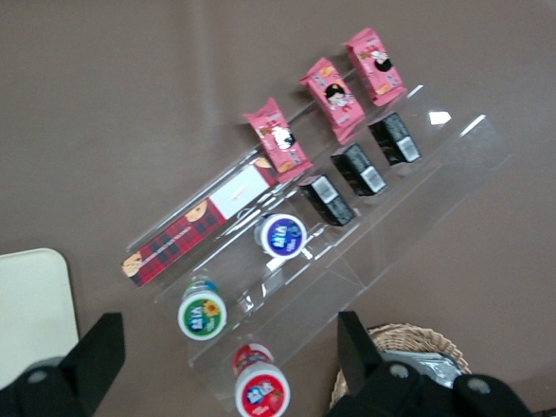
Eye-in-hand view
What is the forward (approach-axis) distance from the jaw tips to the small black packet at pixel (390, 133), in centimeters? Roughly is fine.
36 centimeters along the approach axis.

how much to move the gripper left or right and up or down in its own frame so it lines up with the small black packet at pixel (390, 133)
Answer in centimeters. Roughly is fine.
Move 19 centimeters to the right and 9 centimeters up.

